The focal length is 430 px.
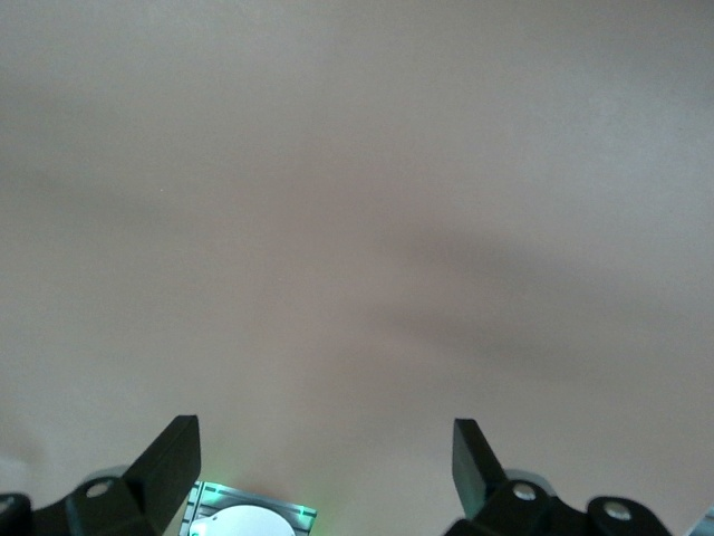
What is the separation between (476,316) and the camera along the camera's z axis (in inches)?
21.48

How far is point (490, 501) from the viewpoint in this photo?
0.10m

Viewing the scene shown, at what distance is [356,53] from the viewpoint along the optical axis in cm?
44.1

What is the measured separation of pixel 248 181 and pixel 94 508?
42.5 centimetres

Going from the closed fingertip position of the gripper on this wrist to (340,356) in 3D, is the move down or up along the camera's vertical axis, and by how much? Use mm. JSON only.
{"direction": "down", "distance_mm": 54}

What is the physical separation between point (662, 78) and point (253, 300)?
51.7 centimetres

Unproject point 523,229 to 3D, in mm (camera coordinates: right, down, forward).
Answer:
(192, -47, 505)

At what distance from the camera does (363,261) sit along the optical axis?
521 millimetres

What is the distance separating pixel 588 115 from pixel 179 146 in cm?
44.7

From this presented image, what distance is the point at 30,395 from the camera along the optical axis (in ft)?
1.95

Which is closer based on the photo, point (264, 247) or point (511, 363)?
point (264, 247)

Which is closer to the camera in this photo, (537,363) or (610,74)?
(610,74)

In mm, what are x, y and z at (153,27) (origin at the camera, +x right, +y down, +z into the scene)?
(-210, -246, 435)

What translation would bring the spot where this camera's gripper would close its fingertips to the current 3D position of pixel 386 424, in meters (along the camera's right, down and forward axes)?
(0.048, 0.158, 0.442)

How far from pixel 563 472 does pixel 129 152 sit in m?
0.72

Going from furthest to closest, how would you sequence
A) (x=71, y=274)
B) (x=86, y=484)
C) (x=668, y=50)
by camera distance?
(x=71, y=274), (x=668, y=50), (x=86, y=484)

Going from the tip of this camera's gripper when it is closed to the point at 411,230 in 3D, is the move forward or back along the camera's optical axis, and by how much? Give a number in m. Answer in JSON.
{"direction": "forward", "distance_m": 0.343}

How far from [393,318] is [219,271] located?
0.22 m

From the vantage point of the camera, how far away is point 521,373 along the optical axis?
0.57 m

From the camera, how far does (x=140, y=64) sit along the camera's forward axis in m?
0.45

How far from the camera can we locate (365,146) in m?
0.47

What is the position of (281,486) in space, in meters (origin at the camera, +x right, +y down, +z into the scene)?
(-0.118, 0.327, 0.649)

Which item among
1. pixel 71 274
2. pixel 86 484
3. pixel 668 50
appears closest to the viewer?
pixel 86 484

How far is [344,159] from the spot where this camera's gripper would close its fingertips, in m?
0.36

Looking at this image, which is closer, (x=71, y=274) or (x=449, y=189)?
(x=449, y=189)

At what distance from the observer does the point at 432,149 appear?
47.4 cm

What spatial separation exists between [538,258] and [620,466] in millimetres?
364
